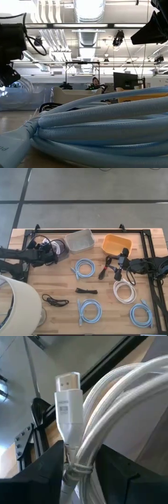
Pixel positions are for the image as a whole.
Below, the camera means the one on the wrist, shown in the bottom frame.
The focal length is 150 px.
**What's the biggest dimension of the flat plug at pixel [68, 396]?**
5.3 centimeters

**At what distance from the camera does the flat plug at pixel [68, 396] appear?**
8.9 centimeters

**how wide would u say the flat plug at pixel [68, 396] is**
1.7 centimeters

